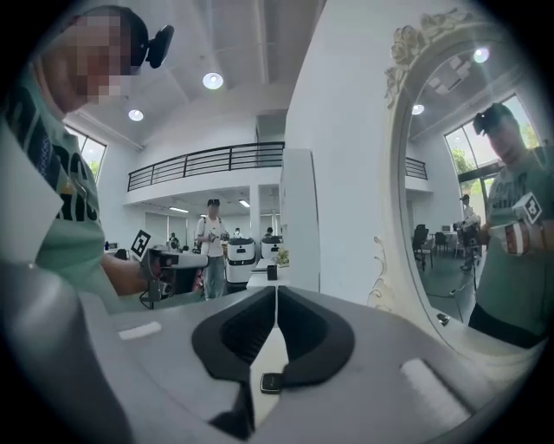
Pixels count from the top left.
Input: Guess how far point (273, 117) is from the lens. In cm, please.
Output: Roughly 344.9 cm from the viewpoint.
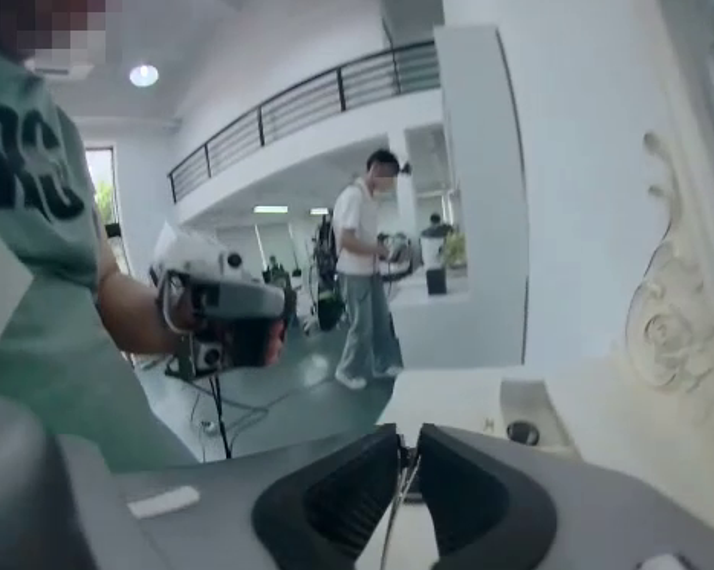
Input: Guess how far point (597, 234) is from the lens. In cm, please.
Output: Roughly 26.7 cm from the viewpoint.
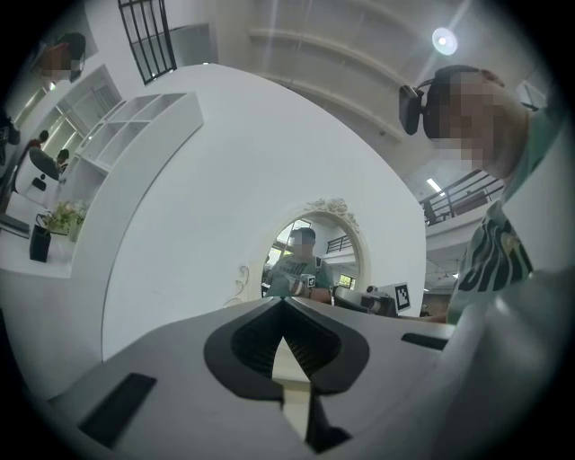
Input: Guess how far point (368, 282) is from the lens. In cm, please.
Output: Roughly 53.3 cm from the viewpoint.
